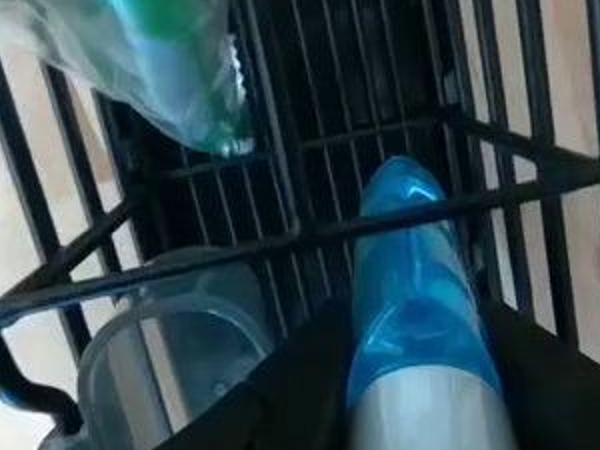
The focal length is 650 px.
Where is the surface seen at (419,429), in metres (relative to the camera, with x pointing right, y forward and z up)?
(0.013, 0.070, -0.023)

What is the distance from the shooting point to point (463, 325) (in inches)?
3.36

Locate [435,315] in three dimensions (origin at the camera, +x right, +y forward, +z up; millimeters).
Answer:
(18, 86, -12)

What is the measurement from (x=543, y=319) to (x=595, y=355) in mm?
19

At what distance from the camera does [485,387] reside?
0.078 m

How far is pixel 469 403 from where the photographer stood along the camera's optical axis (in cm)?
7.4

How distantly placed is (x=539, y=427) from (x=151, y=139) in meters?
0.121

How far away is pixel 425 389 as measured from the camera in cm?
7.6

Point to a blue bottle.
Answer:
(417, 297)

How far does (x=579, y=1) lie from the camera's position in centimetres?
15.8

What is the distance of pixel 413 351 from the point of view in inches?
3.18

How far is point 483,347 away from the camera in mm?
86

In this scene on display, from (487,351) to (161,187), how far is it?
0.340 feet

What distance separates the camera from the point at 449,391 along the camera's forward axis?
0.247 feet
